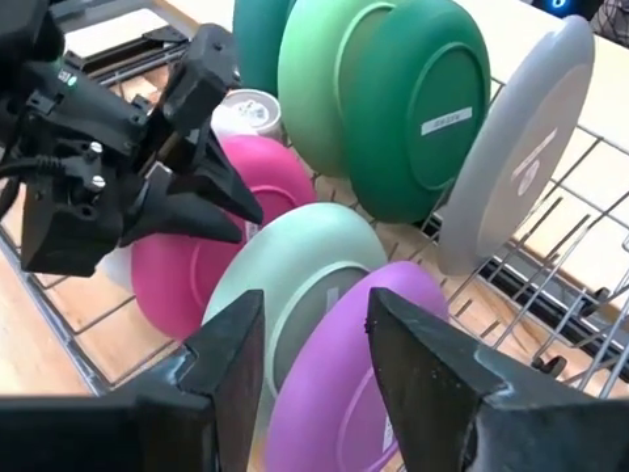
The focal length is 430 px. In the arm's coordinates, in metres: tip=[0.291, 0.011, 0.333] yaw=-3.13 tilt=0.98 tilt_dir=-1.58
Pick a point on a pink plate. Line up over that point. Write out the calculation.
Pink plate: pixel (180, 262)
Spot straight below the gripper: (282, 467)
Error right in the picture ≈ -0.080 m
Error up in the picture ≈ 0.112 m
Picture right, in the arm's axes = (cos(yaw), sin(yaw)) = (cos(-3.13), sin(-3.13)) = (-1.000, -0.012)
Picture up, in the arm's axes = (-sin(yaw), cos(yaw)) = (0.012, -1.000)
Move = error right × picture right + error up × picture up = -0.080 × (-1.000, -0.012) + 0.112 × (0.012, -1.000) = (0.081, -0.111) m
Target = tip + move = (0.291, 0.011) + (0.081, -0.111) = (0.372, -0.100) m
Length of the move = √(0.081² + (-0.111)²) = 0.137 m
Lined up to begin with (within 0.02 m)? 0.137 ≥ 0.02, so no
